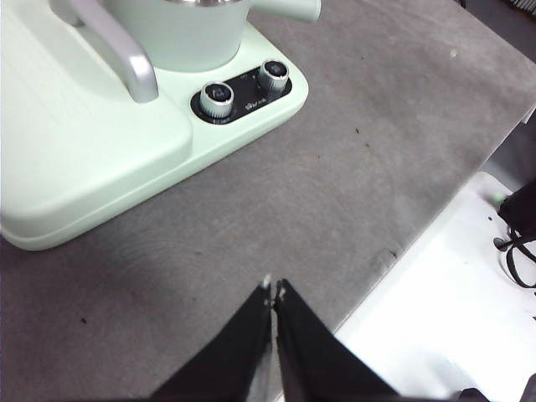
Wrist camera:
> Ignore everything else; how wide is the knob near column 216, row 96?
Approximately 0.031 meters.
